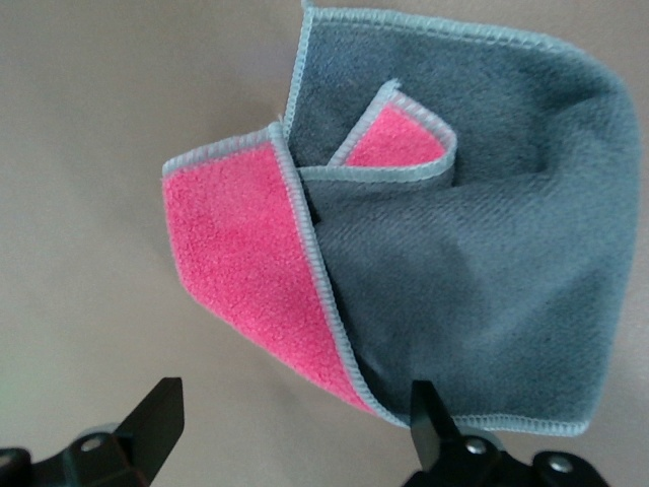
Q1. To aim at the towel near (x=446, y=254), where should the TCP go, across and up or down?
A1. 5.4 cm to the right, 5.9 cm up

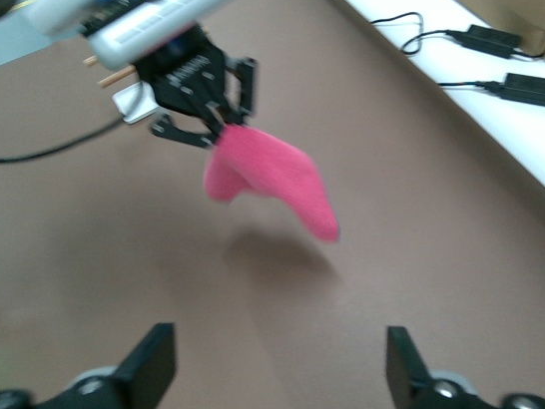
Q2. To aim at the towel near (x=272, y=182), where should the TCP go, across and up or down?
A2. 2.9 cm to the left, 4.2 cm up

